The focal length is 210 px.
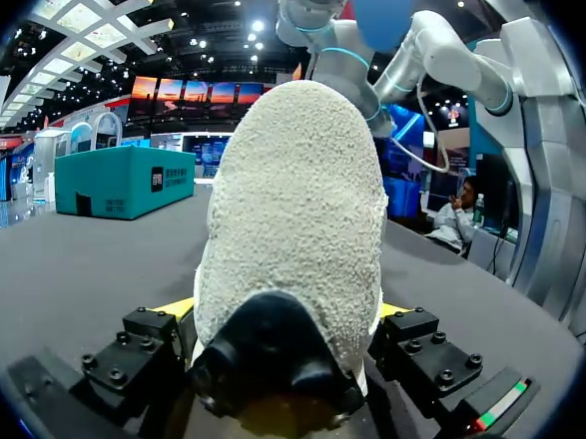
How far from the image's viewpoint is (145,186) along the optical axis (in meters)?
0.347

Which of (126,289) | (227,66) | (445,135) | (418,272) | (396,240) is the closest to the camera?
(126,289)

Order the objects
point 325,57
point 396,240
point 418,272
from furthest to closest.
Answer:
1. point 396,240
2. point 325,57
3. point 418,272

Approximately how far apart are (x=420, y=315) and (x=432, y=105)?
6122 millimetres

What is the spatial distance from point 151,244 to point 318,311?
26.1 cm

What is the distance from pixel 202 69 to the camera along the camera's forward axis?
4294 mm

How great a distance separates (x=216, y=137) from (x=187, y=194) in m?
5.179

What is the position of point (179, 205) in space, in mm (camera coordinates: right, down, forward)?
(-289, -38, 483)

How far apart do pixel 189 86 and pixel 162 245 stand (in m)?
6.299

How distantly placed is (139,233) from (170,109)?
6.100m

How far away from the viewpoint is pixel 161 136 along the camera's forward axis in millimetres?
4623

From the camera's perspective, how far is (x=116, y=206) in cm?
29.8

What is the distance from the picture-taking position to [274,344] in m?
0.048

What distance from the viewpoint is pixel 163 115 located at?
448.8 cm

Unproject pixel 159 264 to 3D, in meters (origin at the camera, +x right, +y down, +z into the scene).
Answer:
(-0.140, 0.047, 0.186)

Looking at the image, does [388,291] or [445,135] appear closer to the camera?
[388,291]

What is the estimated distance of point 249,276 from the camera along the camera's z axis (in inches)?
2.15

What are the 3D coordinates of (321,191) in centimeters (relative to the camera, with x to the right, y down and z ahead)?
(0.8, -0.8, 5.7)

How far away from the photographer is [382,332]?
7.0 centimetres

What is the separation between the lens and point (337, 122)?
0.200ft

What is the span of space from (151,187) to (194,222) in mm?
147

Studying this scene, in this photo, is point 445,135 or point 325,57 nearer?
point 325,57

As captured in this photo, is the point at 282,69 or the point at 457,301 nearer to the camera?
the point at 457,301
